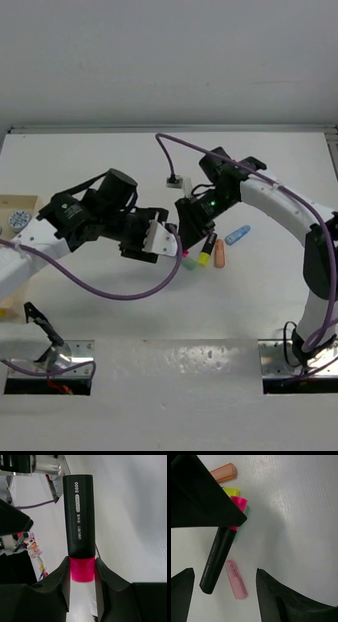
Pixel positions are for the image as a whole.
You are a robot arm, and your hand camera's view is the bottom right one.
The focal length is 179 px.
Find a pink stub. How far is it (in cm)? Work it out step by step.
Location: (237, 579)
Endpoints: (228, 560), (242, 599)
Apparent size = √((242 − 228)² + (599 − 560)²) = 41 px
Physical size ≈ 8.6 cm
Depth = focal length × physical size / apparent size = 179 × 8.6 / 41 = 37.5 cm
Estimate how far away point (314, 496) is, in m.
0.309
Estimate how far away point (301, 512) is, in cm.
32.0
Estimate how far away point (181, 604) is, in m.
0.116
